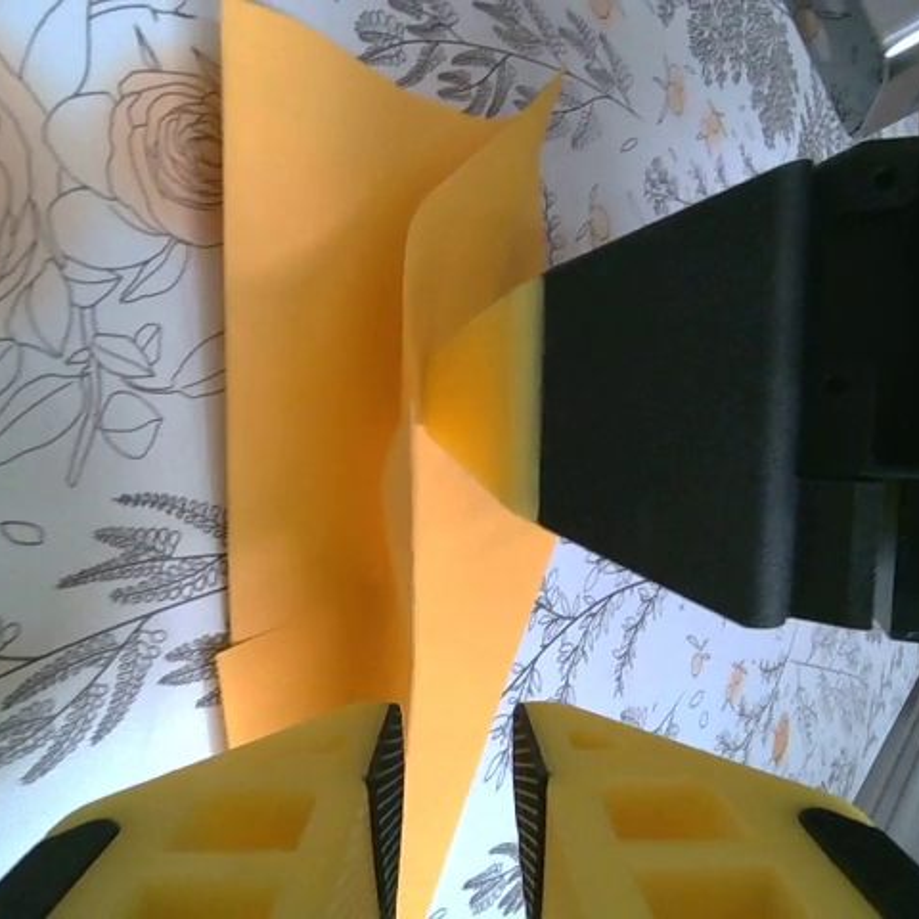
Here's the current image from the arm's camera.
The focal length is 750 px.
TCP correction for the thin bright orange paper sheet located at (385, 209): Left by 13 mm; up by 53 mm
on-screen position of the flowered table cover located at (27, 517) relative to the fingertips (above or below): Above
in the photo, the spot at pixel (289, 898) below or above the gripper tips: Below
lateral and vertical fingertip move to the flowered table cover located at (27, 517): Left by 57 mm; up by 22 mm
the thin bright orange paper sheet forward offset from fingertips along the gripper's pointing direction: 76 mm
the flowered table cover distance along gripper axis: 15 mm
